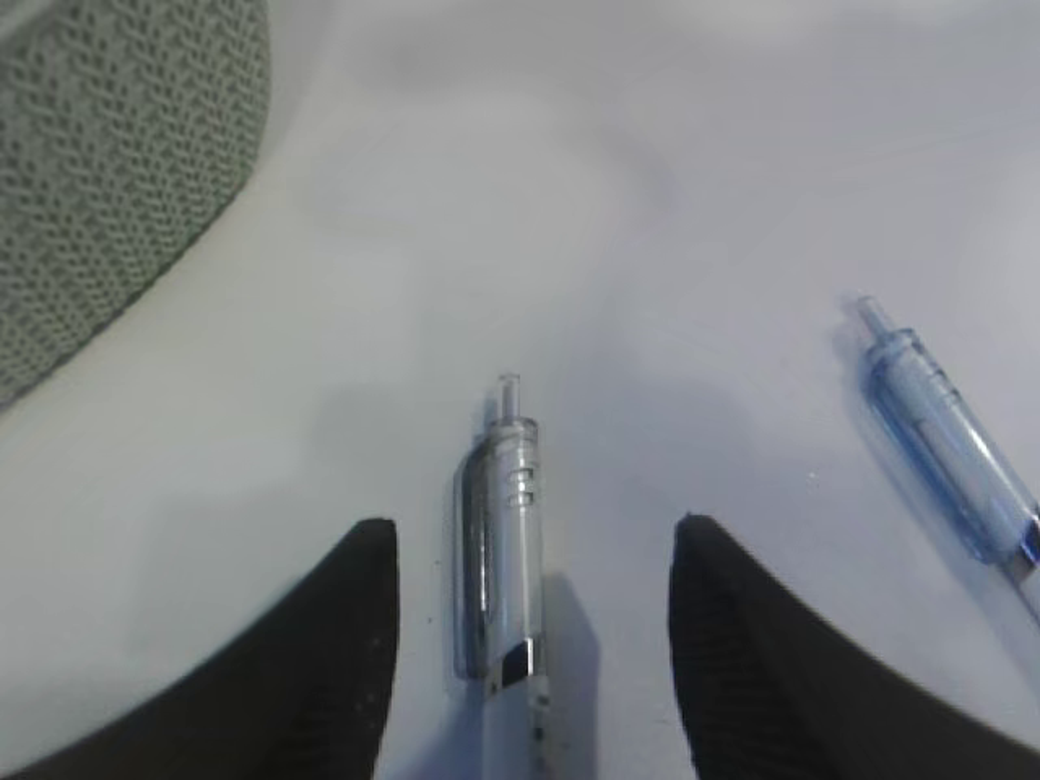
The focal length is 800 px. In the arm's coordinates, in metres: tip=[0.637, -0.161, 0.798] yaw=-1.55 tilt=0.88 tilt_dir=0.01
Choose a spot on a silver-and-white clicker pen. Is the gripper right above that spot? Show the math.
Silver-and-white clicker pen: pixel (499, 634)
Going straight down, the gripper lands at: (532, 611)
Offset right in the image: about -0.006 m
Offset up in the image: about -0.004 m
Image right, in the arm's axes = (cos(yaw), sin(yaw)) = (cos(-1.55), sin(-1.55)) = (0.021, -1.000)
Image up, in the arm's axes = (-sin(yaw), cos(yaw)) = (1.000, 0.021)
Move = offset right * image right + offset up * image up = -0.006 * (0.021, -1.000) + (-0.004) * (1.000, 0.021) = (-0.004, 0.006) m
Target = tip + move = (0.637, -0.161) + (-0.004, 0.006) = (0.633, -0.155) m
Length of the move = sqrt((-0.004)^2 + 0.006^2) = 0.007 m
Lined up (within 0.02 m)? 0.007 < 0.02, so yes
